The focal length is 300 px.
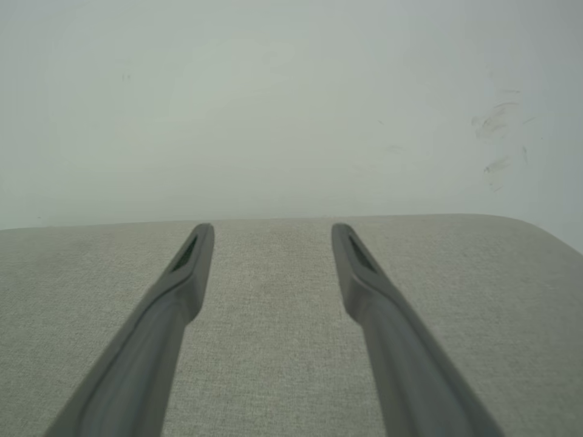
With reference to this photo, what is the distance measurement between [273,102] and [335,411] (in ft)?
1.781

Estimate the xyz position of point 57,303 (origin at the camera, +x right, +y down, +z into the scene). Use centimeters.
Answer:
(-26.2, 9.6, 30.8)

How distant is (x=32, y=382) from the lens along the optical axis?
0.225 m

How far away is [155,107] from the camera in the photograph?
2.013ft

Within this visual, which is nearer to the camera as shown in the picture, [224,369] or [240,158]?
[224,369]

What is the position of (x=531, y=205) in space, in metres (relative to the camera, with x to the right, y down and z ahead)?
(0.511, -0.028, 0.655)

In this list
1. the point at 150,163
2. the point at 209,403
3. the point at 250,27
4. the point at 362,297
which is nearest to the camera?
the point at 362,297

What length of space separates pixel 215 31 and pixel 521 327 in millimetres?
637

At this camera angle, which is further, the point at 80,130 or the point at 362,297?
the point at 80,130

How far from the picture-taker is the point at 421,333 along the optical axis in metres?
0.068

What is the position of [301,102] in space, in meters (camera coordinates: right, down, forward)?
(0.019, -0.233, 0.595)

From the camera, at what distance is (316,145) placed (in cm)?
62.9

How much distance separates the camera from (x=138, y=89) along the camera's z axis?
23.60 inches

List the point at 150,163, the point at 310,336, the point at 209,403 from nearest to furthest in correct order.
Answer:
1. the point at 209,403
2. the point at 310,336
3. the point at 150,163

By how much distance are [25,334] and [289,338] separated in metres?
0.264

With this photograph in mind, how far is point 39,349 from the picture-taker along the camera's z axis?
0.828 ft

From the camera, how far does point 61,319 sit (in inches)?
11.20

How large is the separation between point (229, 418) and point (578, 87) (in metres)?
0.774

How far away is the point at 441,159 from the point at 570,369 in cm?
47.2

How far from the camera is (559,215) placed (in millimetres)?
659

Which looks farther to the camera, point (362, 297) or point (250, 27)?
point (250, 27)

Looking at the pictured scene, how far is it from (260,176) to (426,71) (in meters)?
0.382

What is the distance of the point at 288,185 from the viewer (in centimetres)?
67.0
